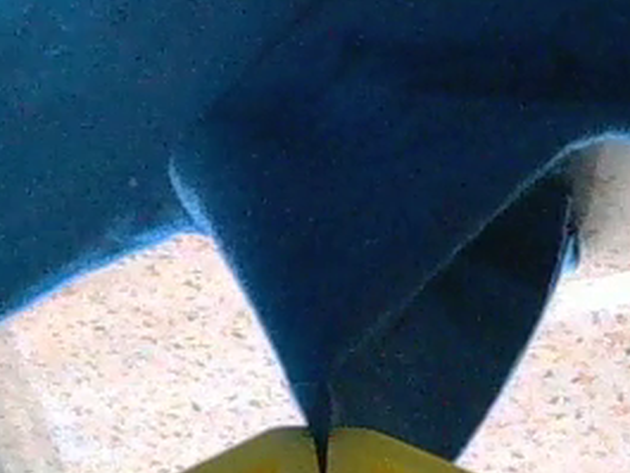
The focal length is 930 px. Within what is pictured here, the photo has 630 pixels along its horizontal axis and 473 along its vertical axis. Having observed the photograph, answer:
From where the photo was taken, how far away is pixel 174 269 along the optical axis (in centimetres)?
34.9

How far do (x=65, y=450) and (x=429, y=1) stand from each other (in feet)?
1.194

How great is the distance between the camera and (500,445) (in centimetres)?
28.7

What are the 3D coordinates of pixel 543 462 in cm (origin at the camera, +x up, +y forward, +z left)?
(-6.5, 28.0, -6.7)

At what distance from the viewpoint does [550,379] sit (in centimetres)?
26.1

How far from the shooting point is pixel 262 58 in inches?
9.77

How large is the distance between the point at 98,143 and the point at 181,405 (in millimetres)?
133

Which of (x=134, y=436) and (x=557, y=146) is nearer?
(x=557, y=146)

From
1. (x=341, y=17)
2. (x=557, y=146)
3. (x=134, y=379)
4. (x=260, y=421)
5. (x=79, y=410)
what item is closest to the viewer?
(x=557, y=146)

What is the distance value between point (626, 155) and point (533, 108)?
0.084ft

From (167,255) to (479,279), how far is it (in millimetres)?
158

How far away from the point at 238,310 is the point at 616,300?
0.145 metres

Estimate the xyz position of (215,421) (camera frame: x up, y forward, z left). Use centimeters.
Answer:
(-7.4, 38.5, 4.0)

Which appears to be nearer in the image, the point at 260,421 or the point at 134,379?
the point at 260,421

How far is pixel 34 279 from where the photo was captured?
371 mm

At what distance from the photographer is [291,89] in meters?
0.243

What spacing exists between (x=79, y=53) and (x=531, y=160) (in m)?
0.161

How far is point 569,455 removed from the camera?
272 mm

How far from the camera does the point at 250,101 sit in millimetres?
253

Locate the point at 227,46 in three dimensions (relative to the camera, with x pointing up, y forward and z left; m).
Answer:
(0.053, 0.254, 0.024)

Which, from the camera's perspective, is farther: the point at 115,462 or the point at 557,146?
the point at 115,462

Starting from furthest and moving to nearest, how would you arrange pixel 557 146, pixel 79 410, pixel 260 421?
pixel 79 410 → pixel 260 421 → pixel 557 146

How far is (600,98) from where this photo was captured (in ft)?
0.663
